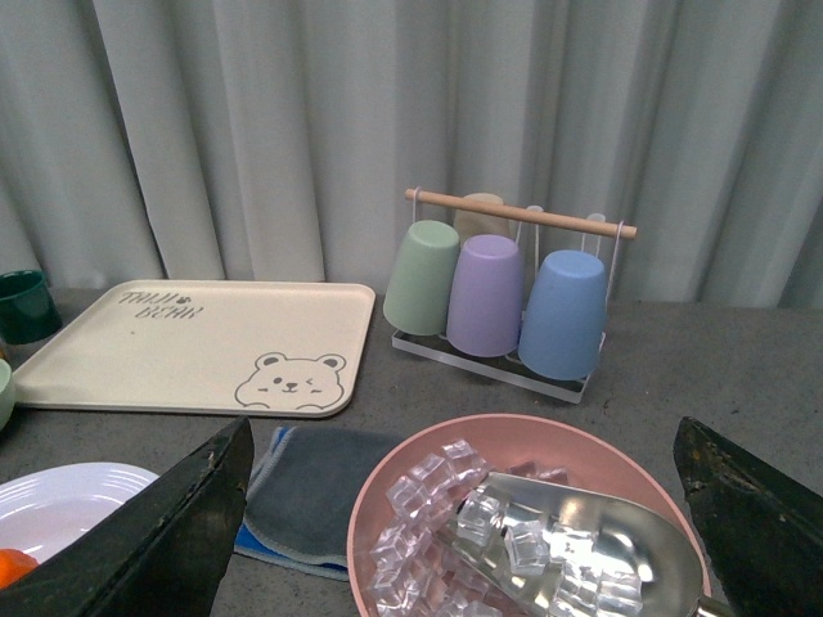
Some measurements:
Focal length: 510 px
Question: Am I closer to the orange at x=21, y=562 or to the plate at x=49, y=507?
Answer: the orange

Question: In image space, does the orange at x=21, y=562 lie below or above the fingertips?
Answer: below

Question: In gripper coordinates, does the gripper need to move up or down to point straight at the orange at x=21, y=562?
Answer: down

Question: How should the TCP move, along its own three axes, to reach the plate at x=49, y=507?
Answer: 11.7 inches left, 10.5 inches down, 7.7 inches forward

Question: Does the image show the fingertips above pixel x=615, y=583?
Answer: yes

